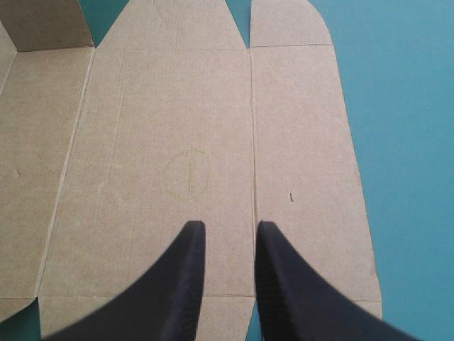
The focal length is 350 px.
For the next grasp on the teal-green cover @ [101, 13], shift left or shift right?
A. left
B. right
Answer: A.
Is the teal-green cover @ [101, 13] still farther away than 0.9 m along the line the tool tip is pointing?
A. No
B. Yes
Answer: A.
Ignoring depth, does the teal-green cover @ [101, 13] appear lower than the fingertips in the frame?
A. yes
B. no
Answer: B.
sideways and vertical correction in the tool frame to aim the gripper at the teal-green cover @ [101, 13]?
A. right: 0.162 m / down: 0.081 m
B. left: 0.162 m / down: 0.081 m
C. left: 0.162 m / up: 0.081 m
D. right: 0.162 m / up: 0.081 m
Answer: C.
